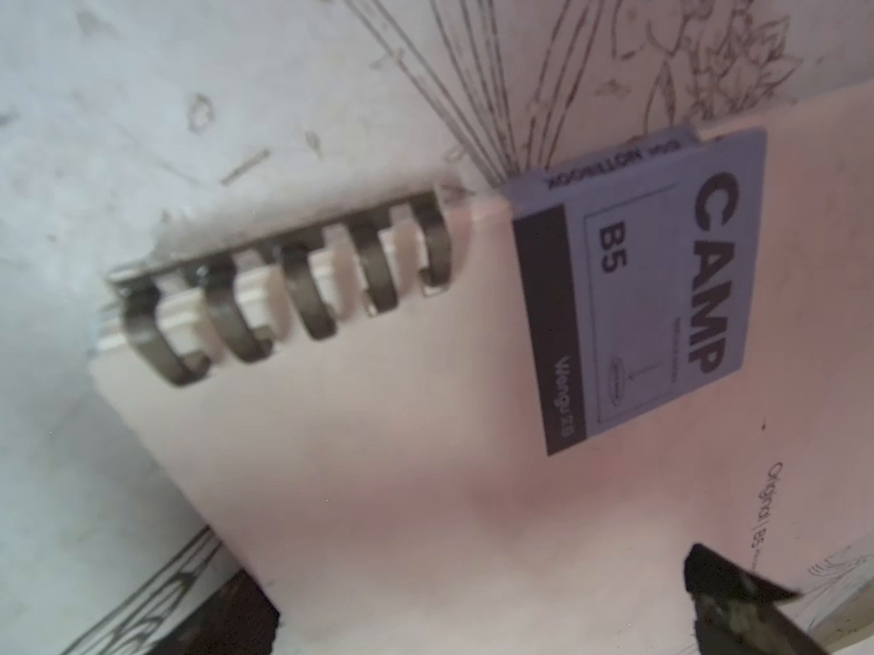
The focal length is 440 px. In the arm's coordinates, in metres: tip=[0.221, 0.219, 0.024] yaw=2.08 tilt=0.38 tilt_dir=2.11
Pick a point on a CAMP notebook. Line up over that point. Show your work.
CAMP notebook: pixel (475, 464)
Spot straight below the gripper: (467, 548)
Gap right in the image ≈ 0.001 m
Gap up in the image ≈ 0.025 m
Image right, in the arm's axes = (cos(yaw), sin(yaw)) = (cos(2.08), sin(2.08)) = (-0.487, 0.873)
Image up, in the arm's axes = (-sin(yaw), cos(yaw)) = (-0.873, -0.487)
Move = gap right · image right + gap up · image up = 0.001 · (-0.487, 0.873) + 0.025 · (-0.873, -0.487) = (-0.022, -0.011) m
Target = tip + move = (0.221, 0.219) + (-0.022, -0.011) = (0.199, 0.208) m
Distance to move = √((-0.022)² + (-0.011)²) = 0.025 m
Lined up already (within 0.02 m)? 0.025 ≥ 0.02, so no
